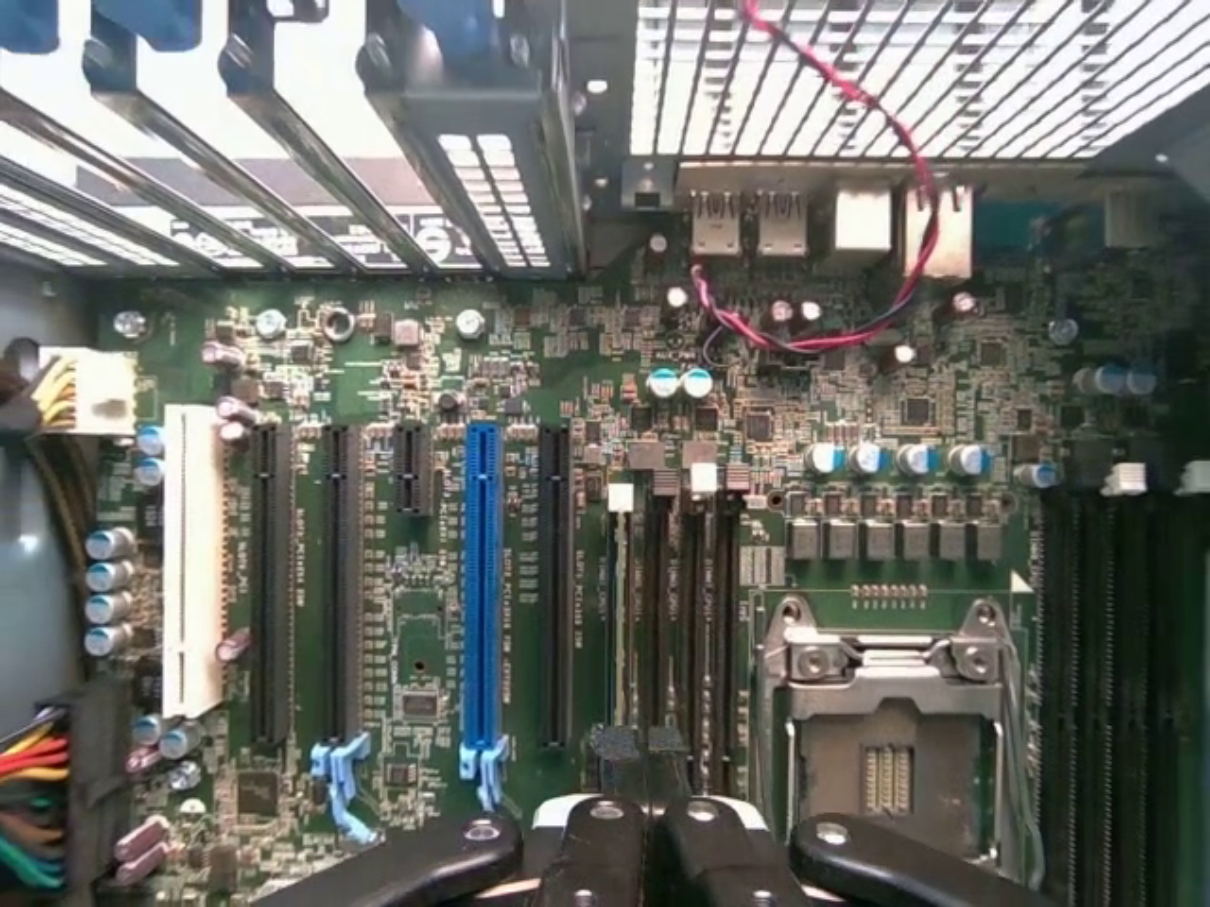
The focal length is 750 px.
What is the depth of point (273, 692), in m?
0.21
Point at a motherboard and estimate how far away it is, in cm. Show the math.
Location: (460, 530)
Edges: (100, 572), (1079, 557)
Size in the image = sqrt((1079 - 100)**2 + (572 - 557)**2) = 979 px
Physical size ~ 28.0 cm
Distance from the camera = focal length * physical size / size in the image = 750 * 28.0 / 979 = 21.5 cm
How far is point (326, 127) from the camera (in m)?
0.12
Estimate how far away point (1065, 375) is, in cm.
21.5
